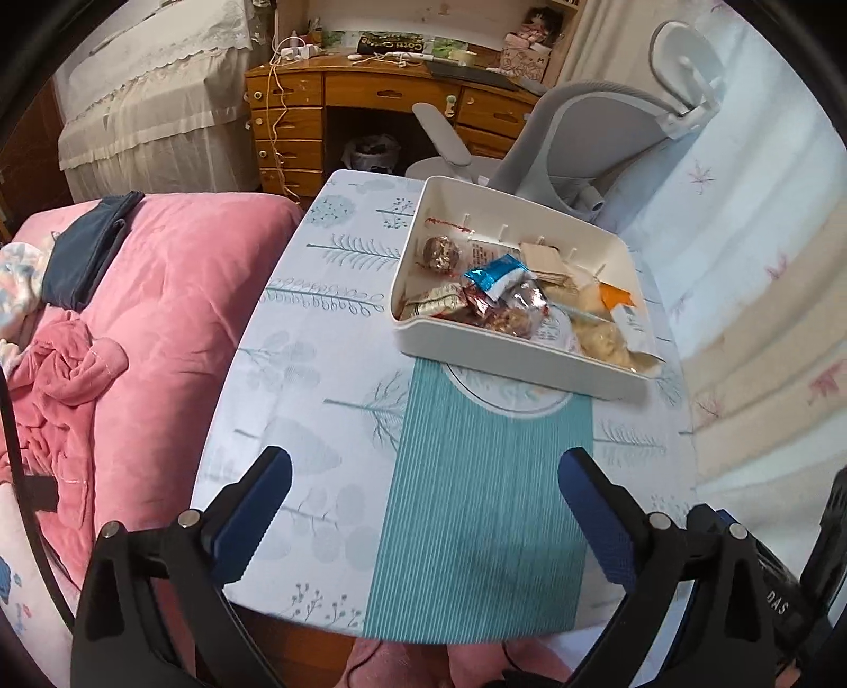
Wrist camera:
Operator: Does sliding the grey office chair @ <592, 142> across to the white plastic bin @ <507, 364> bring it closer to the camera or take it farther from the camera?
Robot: closer
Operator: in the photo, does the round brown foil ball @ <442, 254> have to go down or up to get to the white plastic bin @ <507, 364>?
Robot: down
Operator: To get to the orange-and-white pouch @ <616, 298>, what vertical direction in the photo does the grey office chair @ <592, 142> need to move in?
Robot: down
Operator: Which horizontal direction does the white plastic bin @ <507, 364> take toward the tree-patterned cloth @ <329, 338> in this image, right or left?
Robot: left
